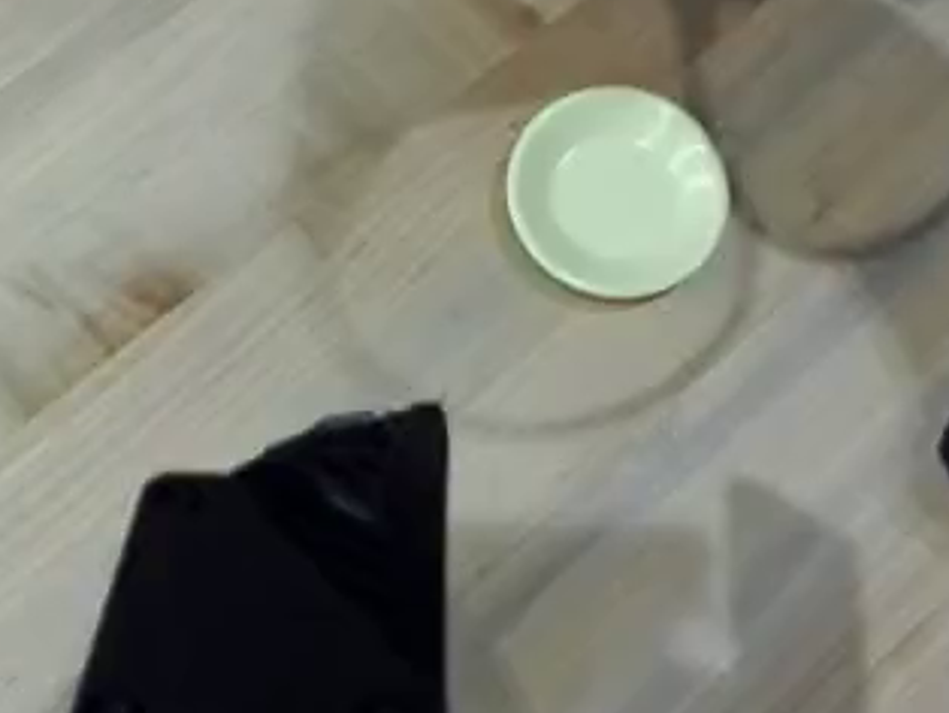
[INFO] width across the pale yellow plate at <618, 179>: 7.8 cm.
